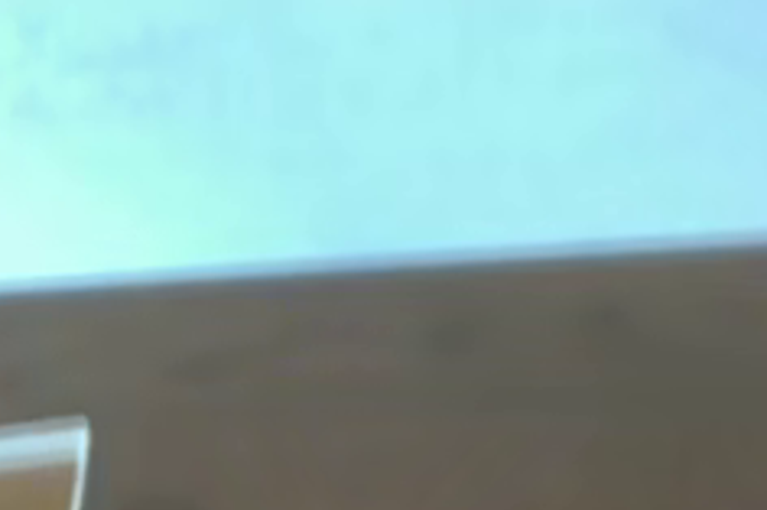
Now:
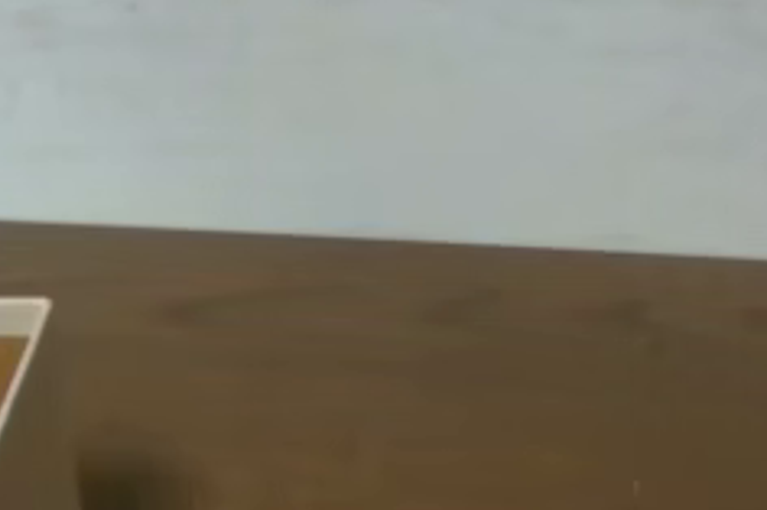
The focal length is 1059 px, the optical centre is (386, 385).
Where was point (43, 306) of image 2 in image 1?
[84, 431]
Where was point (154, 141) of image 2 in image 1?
[148, 206]
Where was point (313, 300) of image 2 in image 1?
[316, 342]
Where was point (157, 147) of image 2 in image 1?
[152, 211]
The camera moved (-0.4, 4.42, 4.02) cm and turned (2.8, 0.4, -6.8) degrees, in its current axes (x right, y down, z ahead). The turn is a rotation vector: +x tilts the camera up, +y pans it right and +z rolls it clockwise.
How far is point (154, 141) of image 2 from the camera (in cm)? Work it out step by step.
Same point in image 1: (148, 206)
Lens distortion: small
With the camera's turn undone = (148, 206) rotated by (-2.8, -0.4, 6.8) degrees = (162, 231)
Disparity in y = 231 − 141 = 90 px
Pixels from centre = 231 − 385 = -154 px
Depth = (focal length × move down − pixels from centre × move ahead) ÷ disparity = (1059 × 4.42 − (-154) × 4.02) ÷ 90 = (4680.78 − (-619.08)) ÷ 90 = 5299.86 ÷ 90 = 58.9 cm
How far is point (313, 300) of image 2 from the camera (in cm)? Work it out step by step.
Same point in image 1: (316, 342)
Lens distortion: small
With the camera's turn undone = (316, 342) rotated by (-2.8, -0.4, 6.8) degrees = (311, 385)
Disparity in y = 385 − 300 = 85 px
Pixels from centre = 385 − 385 = 0 px
Depth = (focal length × move down − pixels from centre × move ahead) ÷ disparity = (1059 × 4.42 − 0 × 4.02) ÷ 85 = (4680.78 − 0) ÷ 85 = 4680.78 ÷ 85 = 55.1 cm
